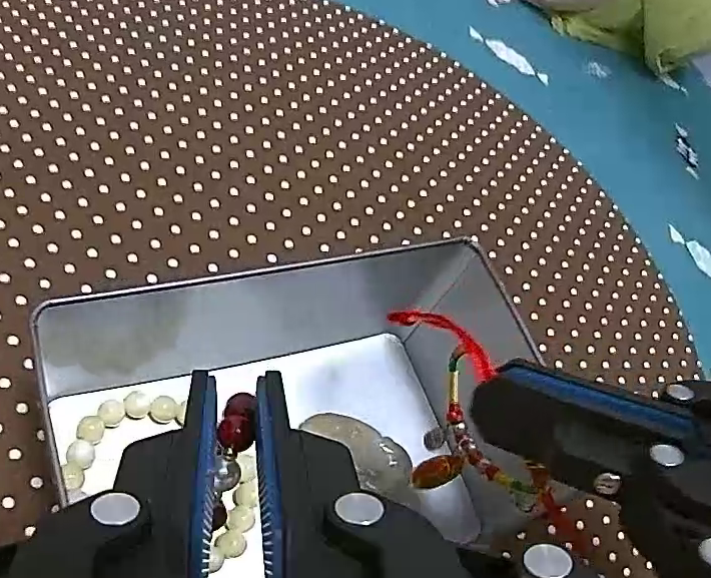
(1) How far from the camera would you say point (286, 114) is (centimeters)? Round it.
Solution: 31 cm.
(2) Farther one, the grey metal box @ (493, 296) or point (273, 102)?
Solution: Point (273, 102).
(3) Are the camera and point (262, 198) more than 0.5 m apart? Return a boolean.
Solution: False
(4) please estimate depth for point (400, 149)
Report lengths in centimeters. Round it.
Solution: 33 cm.
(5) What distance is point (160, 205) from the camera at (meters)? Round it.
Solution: 0.25 m.
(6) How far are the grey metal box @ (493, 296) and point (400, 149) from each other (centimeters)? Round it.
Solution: 15 cm.
